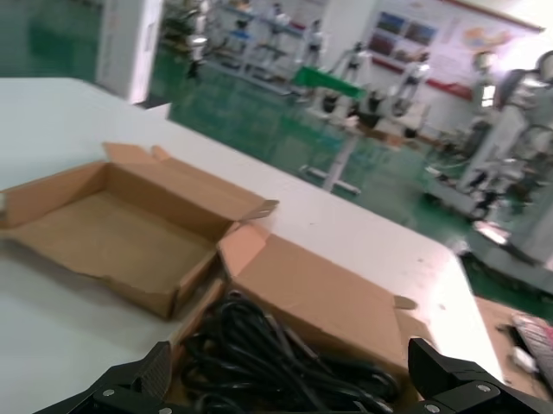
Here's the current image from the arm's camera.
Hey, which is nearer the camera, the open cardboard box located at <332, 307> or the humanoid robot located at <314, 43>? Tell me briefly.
That would be the open cardboard box.

